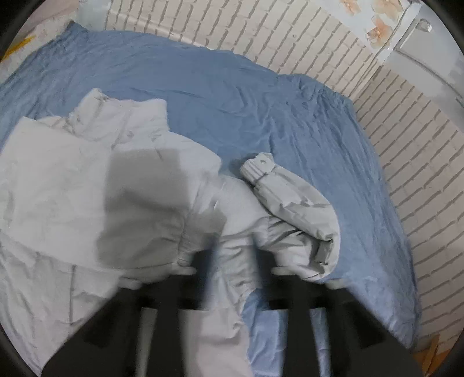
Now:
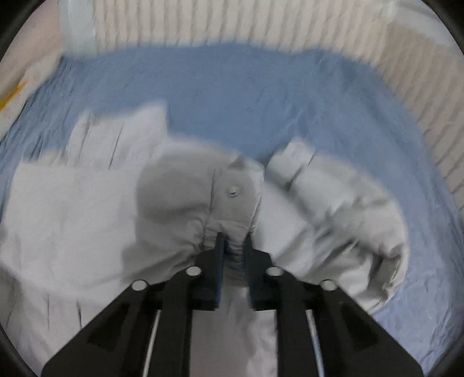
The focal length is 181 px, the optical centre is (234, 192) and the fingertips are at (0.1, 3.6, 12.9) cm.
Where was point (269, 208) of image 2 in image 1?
[236, 198]
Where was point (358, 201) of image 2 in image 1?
[305, 201]
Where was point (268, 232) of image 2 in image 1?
[233, 215]
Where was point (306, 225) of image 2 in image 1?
[264, 213]
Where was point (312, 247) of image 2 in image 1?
[267, 229]
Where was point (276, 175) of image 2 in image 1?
[245, 175]
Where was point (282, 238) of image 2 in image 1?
[244, 220]
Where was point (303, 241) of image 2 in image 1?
[261, 224]
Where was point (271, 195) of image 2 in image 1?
[240, 188]
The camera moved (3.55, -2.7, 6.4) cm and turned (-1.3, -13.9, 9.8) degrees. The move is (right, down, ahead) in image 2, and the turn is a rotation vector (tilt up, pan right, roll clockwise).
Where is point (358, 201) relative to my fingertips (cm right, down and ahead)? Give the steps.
Same point in image 1: (305, 201)
Lens distortion: too large to triangulate
Depth: about 17.0 cm
Right of the camera: about 14.1 cm
Down from the camera: about 1.1 cm
Offset = (right, down, depth) - fingertips = (14.1, 1.1, 17.0) - (0.1, 3.6, 12.9) = (14.0, -2.5, 4.1) cm
Between the fingers? no
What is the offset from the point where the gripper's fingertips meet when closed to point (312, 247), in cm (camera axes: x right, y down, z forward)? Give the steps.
Same point in image 1: (267, 229)
Lens distortion: too large to triangulate
Depth: about 18.1 cm
Right of the camera: about 8.6 cm
Down from the camera: about 6.1 cm
Offset = (right, down, depth) - fingertips = (8.6, 6.1, 18.1) - (0.1, 3.6, 12.9) = (8.5, 2.5, 5.2) cm
Between the fingers? no
